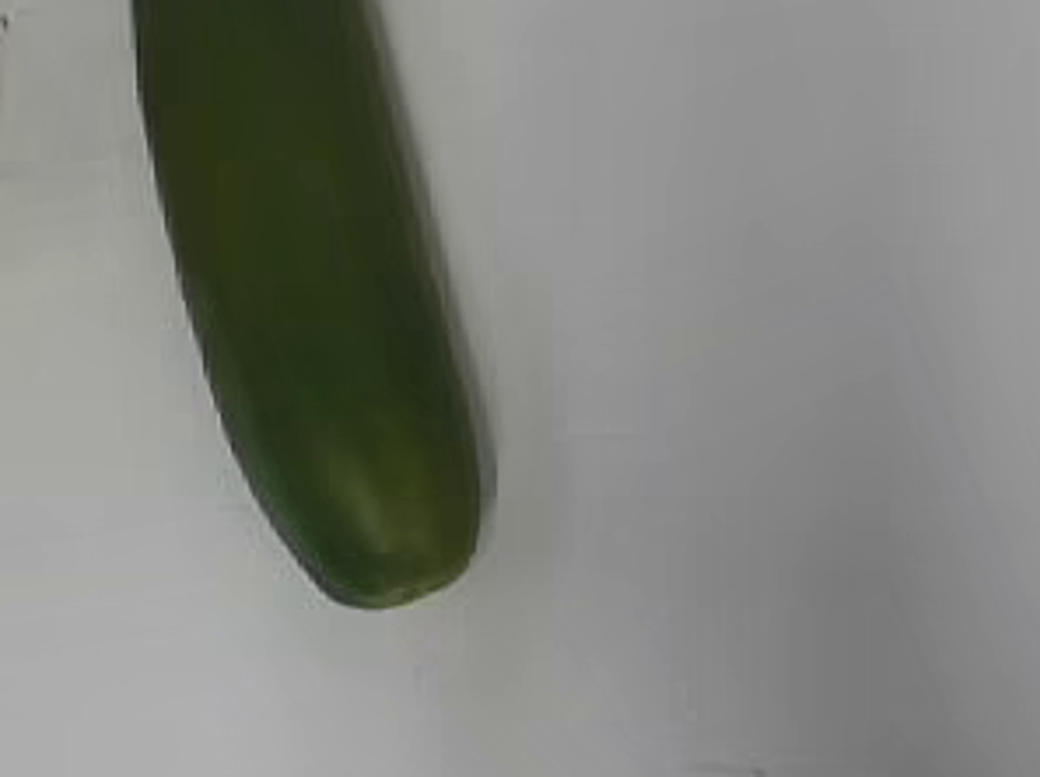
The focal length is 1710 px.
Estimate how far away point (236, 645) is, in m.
0.345
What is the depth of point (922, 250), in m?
0.353
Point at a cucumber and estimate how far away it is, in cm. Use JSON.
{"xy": [274, 131], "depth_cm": 33.1}
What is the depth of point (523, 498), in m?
0.348
